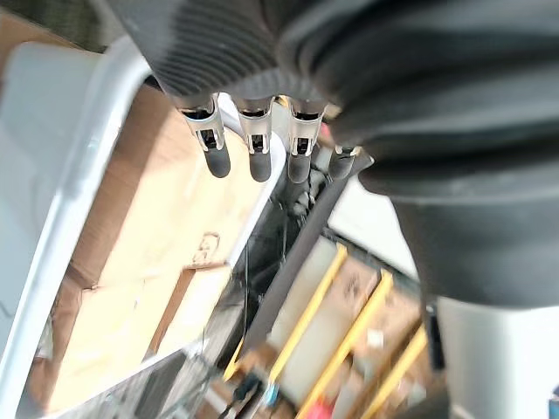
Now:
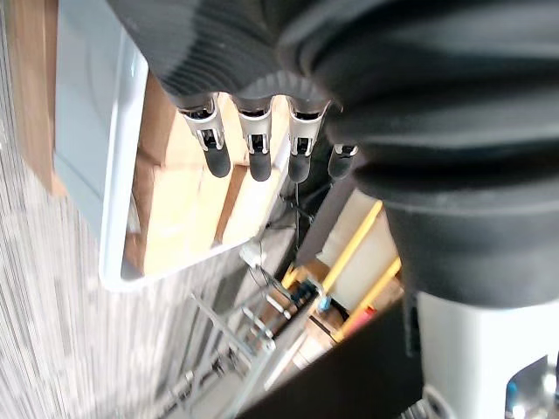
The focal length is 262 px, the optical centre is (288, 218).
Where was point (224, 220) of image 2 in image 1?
[163, 328]
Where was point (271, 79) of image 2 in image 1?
on the gripper
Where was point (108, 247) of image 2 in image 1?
[4, 385]
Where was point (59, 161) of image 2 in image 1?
out of view
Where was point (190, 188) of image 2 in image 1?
[126, 304]
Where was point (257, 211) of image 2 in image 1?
[203, 311]
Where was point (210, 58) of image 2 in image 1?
on the gripper
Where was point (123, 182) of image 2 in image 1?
[38, 308]
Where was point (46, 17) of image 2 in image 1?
out of view
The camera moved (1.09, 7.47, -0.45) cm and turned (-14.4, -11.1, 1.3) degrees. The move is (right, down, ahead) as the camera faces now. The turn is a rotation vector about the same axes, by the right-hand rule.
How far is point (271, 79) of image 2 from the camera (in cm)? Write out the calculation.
Same point in image 1: it moves with the camera, so can't triangulate
Depth by eye ≈ 8.7 cm
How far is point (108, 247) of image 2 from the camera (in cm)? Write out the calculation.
Same point in image 1: (4, 385)
Lens distortion: too large to triangulate
Depth by eye ≈ 41.8 cm
